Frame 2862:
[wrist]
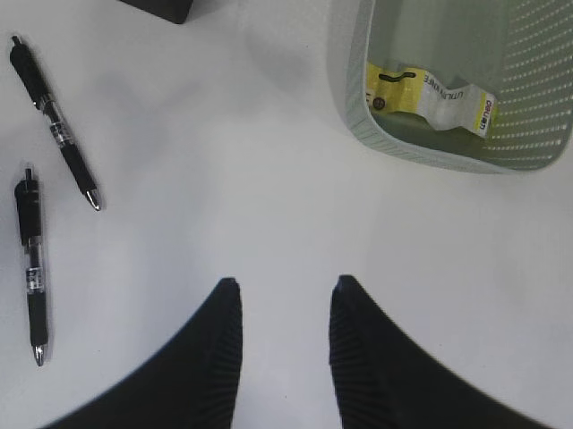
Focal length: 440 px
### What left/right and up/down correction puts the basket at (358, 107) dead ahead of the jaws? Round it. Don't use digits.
right: five centimetres; up: zero centimetres

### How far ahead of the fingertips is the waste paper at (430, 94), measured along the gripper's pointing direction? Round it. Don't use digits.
twenty-six centimetres

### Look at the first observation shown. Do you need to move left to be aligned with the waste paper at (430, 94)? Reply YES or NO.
NO

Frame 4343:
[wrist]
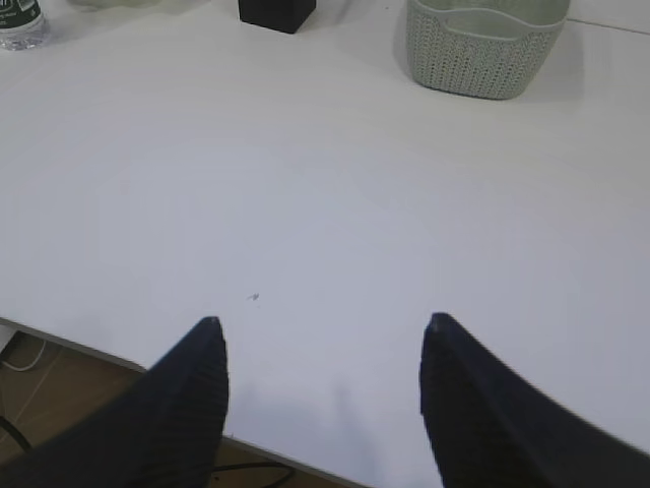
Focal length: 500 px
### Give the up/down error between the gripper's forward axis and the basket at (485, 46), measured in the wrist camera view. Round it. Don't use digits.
up: three centimetres

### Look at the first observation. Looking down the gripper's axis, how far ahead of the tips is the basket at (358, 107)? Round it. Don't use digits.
twenty centimetres

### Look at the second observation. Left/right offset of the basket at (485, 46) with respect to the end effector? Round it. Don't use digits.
right: sixteen centimetres

